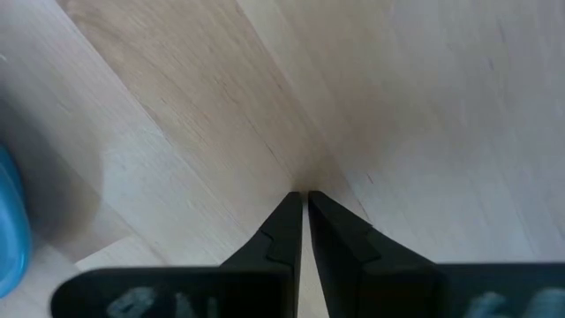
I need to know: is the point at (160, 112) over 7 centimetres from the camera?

yes

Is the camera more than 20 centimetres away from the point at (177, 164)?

no

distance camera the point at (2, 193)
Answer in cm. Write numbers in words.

ten centimetres

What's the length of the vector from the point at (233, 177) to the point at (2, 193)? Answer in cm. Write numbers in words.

eight centimetres

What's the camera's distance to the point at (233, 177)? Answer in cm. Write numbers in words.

eleven centimetres

